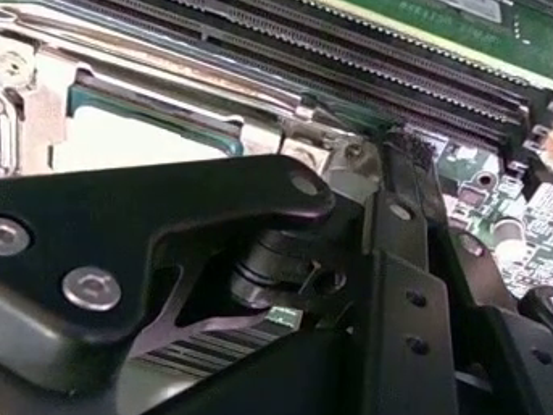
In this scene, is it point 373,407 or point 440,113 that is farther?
point 440,113

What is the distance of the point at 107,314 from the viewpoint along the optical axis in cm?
7.5

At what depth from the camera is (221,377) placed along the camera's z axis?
0.256ft

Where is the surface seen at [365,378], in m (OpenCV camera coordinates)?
(0.010, 0.020, 0.074)

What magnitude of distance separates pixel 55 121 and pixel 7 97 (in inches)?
0.51

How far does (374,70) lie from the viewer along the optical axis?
139 millimetres

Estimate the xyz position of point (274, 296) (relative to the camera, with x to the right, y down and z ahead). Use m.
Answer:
(0.000, 0.015, 0.112)

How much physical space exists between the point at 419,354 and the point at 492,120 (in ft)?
0.24

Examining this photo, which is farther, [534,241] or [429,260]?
[534,241]

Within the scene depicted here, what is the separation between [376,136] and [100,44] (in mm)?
66

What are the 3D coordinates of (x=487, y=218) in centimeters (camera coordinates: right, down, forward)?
(5.4, 0.3, 16.0)

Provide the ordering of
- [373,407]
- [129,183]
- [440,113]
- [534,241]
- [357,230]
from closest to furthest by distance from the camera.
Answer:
[373,407], [129,183], [357,230], [440,113], [534,241]

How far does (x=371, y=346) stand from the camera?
0.08 meters

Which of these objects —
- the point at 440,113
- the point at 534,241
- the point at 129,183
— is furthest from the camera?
the point at 534,241

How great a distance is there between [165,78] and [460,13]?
0.07 m

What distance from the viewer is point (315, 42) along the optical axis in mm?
135

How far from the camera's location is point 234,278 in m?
0.11

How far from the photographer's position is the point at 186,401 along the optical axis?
0.07 m

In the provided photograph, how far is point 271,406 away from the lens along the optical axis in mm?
75

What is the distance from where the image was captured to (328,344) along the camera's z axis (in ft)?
0.29

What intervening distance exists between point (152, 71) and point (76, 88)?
0.060ft

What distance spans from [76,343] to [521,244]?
0.11m

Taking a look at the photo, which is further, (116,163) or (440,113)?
(116,163)
